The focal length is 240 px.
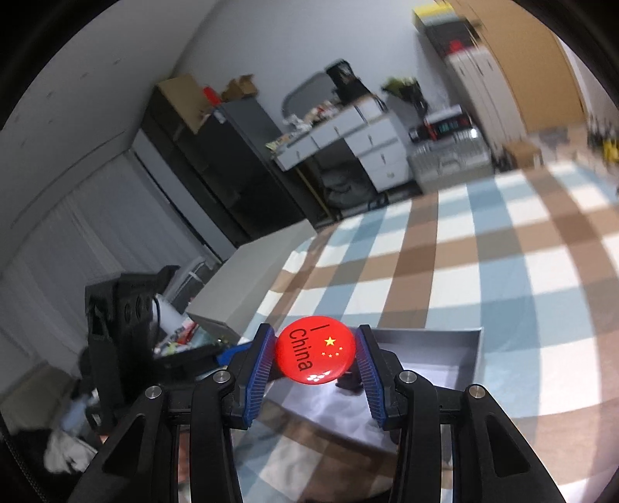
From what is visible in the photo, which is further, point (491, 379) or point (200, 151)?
point (200, 151)

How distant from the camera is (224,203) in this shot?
2.463 m

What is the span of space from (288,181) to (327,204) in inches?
15.79

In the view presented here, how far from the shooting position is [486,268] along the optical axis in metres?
0.236

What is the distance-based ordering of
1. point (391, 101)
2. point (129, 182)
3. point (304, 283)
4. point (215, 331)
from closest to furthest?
point (304, 283)
point (215, 331)
point (391, 101)
point (129, 182)

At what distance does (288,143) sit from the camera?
1.661 meters

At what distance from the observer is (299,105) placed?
5.646ft

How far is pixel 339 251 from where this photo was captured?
1.651 feet

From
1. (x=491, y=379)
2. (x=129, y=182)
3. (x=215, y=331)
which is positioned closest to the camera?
(x=491, y=379)

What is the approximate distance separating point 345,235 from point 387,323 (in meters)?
0.304

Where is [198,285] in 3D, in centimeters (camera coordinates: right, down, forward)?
(-88.6, 12.6, 165.6)

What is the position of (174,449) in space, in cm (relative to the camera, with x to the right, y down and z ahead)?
(-4.7, 6.0, 5.1)

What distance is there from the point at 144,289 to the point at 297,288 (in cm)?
34.2

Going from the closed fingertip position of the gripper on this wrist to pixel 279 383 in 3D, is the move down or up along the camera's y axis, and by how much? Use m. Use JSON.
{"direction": "down", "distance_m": 0.080}

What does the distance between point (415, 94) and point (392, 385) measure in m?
1.805

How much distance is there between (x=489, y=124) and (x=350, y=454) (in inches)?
61.43

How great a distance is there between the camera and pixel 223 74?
67.74 inches

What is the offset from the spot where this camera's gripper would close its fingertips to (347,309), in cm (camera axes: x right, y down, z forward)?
(4.6, 2.3, 21.5)

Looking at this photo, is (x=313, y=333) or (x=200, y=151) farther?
(x=200, y=151)

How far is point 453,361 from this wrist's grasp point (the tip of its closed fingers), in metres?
0.135

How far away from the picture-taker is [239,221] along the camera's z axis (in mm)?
2584

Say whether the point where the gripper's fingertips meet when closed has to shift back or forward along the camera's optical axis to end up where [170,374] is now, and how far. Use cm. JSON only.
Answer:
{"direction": "forward", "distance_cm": 3.2}

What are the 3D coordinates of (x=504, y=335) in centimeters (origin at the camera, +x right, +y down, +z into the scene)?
(17.8, 6.3, 16.7)

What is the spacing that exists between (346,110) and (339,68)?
307mm

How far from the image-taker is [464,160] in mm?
986

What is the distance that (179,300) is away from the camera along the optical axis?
4.952ft

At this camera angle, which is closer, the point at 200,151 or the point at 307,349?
the point at 307,349
